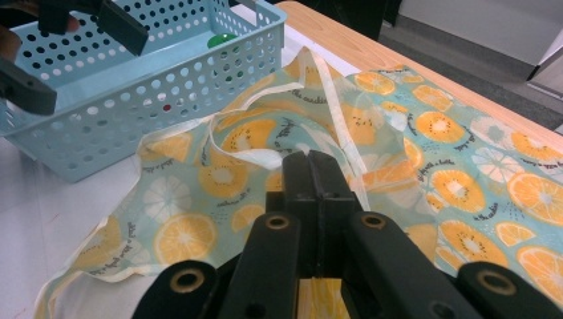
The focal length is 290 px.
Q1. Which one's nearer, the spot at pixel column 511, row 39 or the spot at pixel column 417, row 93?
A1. spot at pixel column 417, row 93

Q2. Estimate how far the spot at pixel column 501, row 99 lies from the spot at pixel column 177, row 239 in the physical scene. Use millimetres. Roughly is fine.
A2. 1550

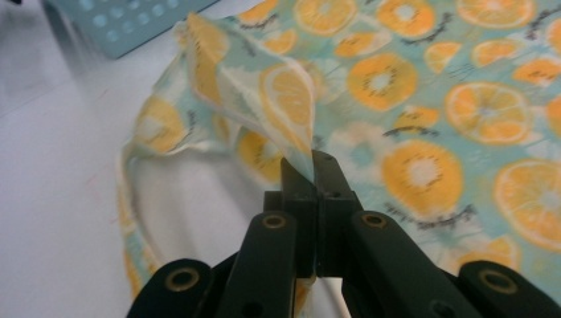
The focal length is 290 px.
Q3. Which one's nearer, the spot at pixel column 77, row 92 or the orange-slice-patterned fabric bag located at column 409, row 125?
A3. orange-slice-patterned fabric bag located at column 409, row 125

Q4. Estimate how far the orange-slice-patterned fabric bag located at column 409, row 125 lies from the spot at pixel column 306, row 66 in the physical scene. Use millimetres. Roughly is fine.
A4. 88

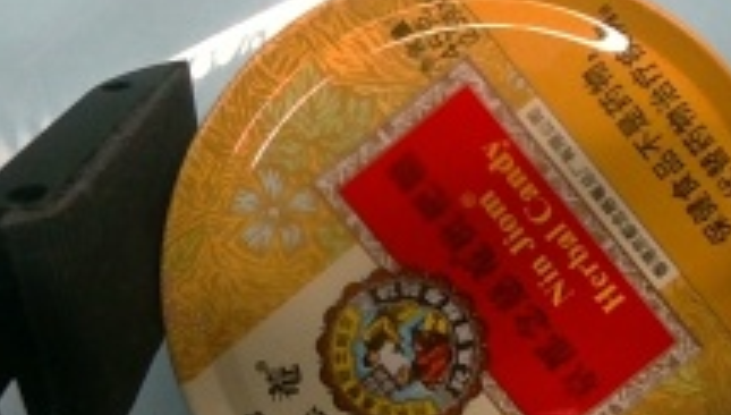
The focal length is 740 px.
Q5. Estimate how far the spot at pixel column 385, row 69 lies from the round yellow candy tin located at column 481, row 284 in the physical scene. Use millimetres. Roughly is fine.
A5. 23

